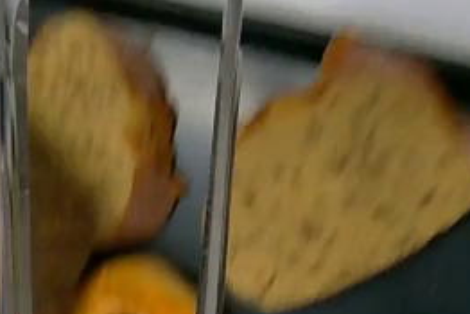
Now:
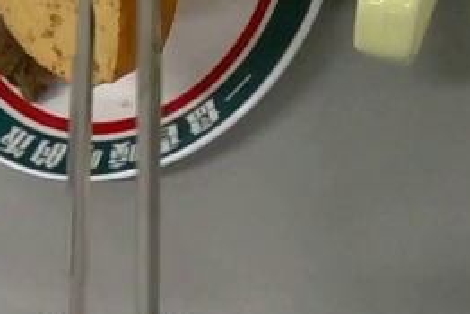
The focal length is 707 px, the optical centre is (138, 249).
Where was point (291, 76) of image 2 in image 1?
out of view
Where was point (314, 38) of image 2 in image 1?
out of view
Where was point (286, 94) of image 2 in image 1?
out of view
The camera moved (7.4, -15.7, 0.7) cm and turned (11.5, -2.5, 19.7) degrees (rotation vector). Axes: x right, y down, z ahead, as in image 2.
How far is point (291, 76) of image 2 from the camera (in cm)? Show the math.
In image 1: out of view, so can't triangulate
Estimated depth ≈ 28.0 cm
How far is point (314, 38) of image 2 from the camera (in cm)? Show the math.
In image 1: out of view, so can't triangulate
Estimated depth ≈ 27.6 cm
